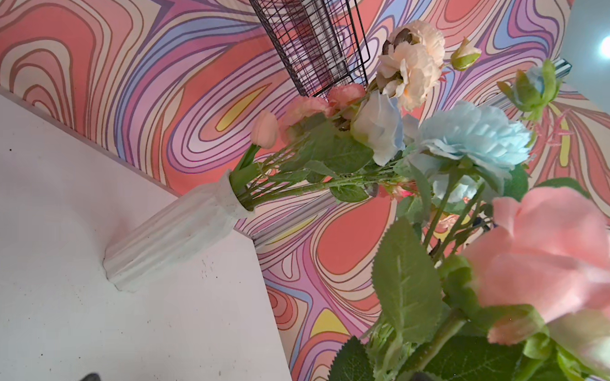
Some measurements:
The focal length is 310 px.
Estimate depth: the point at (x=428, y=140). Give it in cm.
24.0 cm

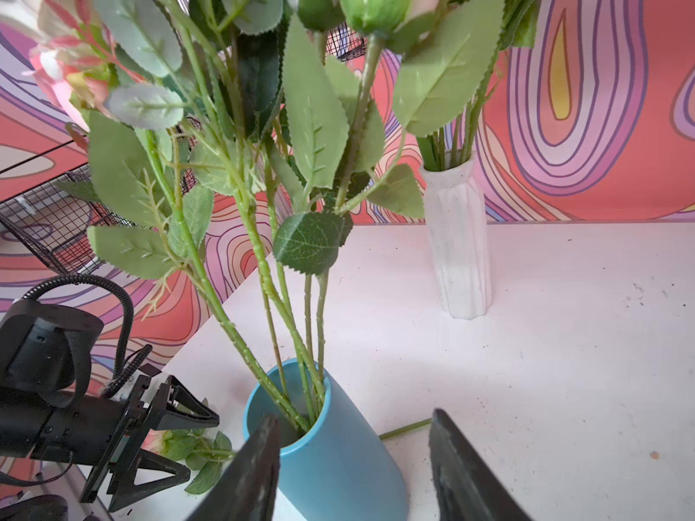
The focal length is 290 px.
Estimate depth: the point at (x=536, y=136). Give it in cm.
54.4 cm

